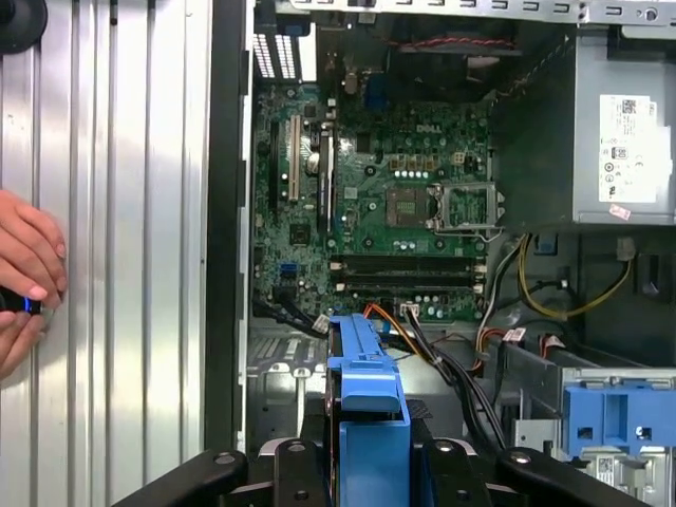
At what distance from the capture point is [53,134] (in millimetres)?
446

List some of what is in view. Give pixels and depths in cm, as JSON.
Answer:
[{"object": "motherboard", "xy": [391, 202], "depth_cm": 43.7}]

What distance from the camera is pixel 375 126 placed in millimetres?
439

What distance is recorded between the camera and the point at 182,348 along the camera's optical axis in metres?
0.45

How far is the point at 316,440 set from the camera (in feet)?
0.39

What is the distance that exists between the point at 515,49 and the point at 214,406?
0.33 metres

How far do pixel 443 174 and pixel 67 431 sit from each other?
48.6cm

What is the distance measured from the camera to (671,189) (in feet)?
1.00

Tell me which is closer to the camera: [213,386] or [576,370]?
[213,386]

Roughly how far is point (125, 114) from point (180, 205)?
11.5cm

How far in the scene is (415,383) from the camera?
45.9 centimetres

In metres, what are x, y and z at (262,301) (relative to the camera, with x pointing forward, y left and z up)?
(0.404, 0.070, -0.042)

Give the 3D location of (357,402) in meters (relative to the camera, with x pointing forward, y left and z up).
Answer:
(0.127, -0.007, -0.044)

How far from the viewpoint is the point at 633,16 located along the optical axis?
29.1cm

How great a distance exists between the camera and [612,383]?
0.30 metres

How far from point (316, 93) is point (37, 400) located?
0.44 metres

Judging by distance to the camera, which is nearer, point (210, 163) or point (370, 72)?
point (210, 163)

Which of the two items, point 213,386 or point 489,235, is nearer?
point 213,386
